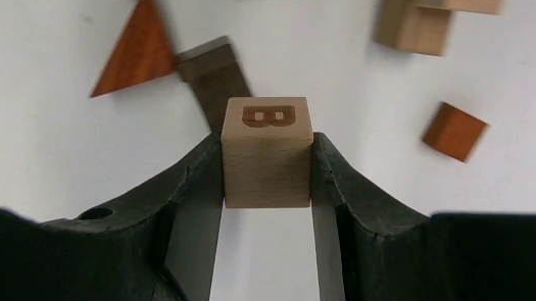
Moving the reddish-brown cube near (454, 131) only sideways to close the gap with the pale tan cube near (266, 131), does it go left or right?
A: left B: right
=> A
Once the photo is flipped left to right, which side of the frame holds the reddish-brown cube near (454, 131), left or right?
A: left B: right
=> A
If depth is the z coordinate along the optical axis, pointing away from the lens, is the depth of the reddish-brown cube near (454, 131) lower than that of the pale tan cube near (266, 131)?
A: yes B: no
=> B
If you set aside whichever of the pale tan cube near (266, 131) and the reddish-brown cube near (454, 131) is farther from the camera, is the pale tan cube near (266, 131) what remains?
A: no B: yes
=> B
